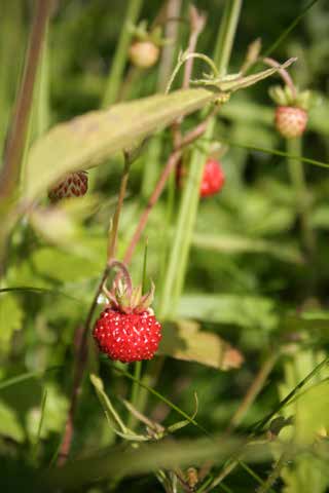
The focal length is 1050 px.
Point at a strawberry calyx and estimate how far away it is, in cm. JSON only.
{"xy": [128, 293], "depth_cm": 18.7}
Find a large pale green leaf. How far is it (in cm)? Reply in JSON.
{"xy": [116, 130], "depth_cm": 14.5}
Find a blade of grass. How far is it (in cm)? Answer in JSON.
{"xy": [163, 401], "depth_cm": 19.4}
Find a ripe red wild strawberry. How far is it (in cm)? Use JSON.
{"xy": [128, 323], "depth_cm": 18.5}
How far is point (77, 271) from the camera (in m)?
0.238
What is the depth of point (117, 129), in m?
0.146
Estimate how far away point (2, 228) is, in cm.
13.8
